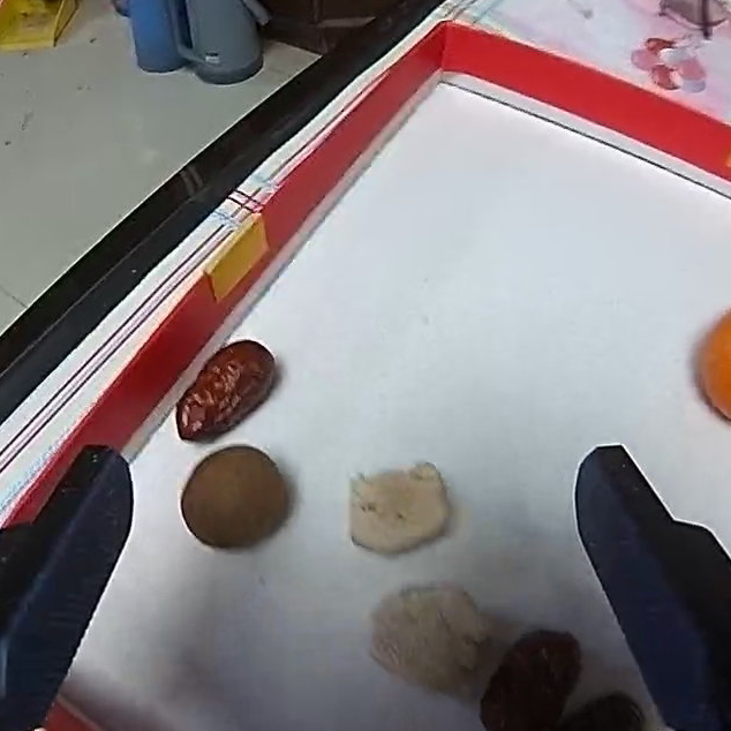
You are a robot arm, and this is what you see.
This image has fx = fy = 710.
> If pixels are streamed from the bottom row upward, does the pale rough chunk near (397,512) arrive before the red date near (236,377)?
Yes
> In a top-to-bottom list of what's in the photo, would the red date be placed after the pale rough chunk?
No
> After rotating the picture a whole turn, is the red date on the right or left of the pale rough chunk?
Left
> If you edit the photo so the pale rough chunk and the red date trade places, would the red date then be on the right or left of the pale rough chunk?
Right
